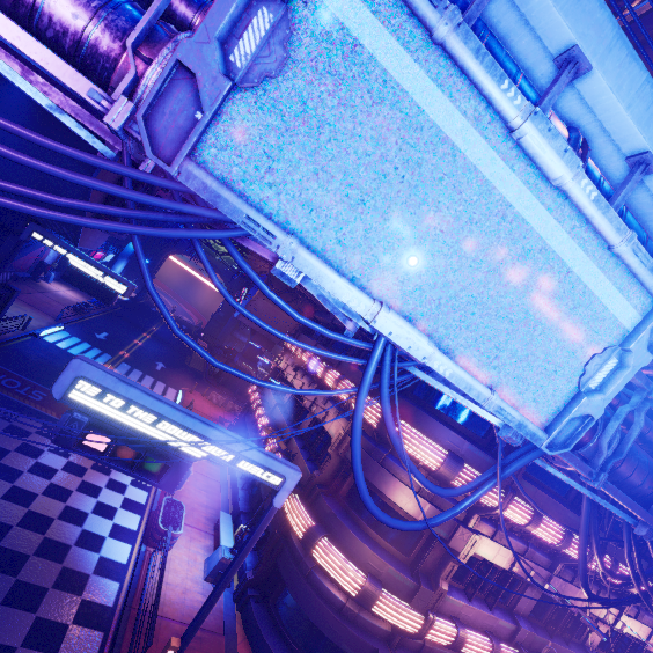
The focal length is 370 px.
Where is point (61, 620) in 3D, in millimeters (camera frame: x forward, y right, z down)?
(9958, -7239, 8056)

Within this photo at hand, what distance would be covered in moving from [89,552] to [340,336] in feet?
40.6

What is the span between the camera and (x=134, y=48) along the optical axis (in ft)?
14.3

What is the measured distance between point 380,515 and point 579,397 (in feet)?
13.6

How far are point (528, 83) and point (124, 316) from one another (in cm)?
4925

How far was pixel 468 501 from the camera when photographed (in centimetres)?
770

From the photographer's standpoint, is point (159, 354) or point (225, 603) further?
point (159, 354)

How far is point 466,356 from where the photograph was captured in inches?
205

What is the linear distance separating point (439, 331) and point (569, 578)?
15682 mm

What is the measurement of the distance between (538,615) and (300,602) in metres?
10.2

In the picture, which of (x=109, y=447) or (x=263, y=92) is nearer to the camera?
(x=263, y=92)

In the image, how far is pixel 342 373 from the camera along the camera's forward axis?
17.8 metres

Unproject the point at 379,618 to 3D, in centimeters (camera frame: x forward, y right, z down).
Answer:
(1139, 169, 936)

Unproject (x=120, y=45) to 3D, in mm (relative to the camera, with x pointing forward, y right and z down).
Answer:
(4452, -2349, -3204)

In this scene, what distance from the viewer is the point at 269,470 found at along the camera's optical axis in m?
8.36

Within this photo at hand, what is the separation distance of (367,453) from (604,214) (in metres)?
10.5

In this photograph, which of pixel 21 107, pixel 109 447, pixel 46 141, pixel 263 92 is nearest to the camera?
pixel 263 92

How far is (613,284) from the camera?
5.33 meters

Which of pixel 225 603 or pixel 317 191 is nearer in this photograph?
pixel 317 191

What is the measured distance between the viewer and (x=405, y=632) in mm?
11457

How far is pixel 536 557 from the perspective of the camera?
13.4 m

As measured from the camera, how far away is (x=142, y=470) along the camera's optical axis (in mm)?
7662

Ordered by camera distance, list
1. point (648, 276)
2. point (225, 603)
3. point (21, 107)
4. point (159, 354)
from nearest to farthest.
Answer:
point (648, 276), point (225, 603), point (21, 107), point (159, 354)
